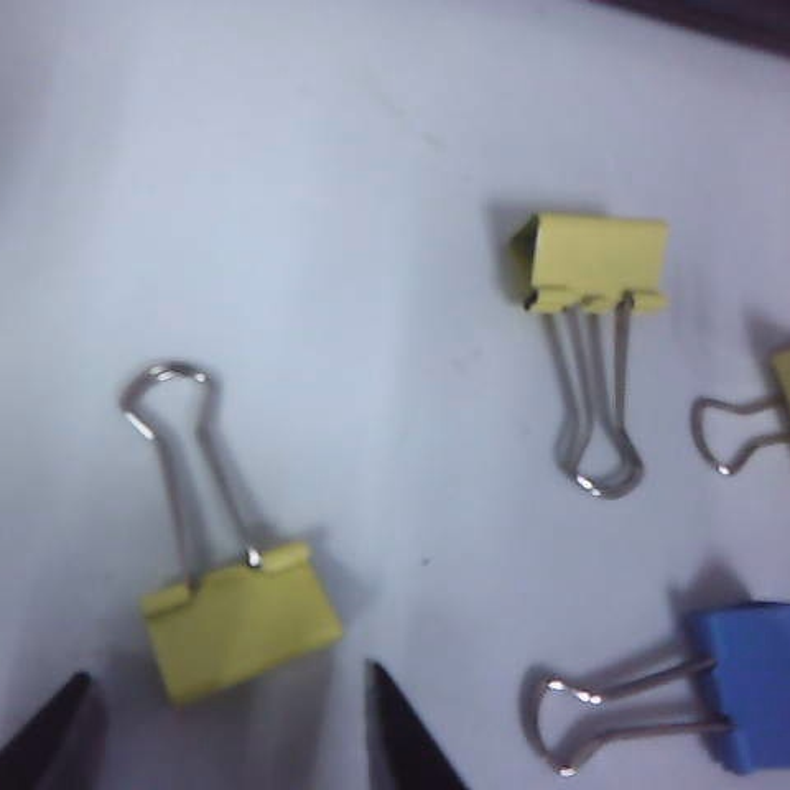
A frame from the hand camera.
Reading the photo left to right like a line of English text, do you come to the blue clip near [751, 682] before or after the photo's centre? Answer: after
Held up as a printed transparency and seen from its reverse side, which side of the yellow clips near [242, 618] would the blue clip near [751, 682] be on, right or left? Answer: left
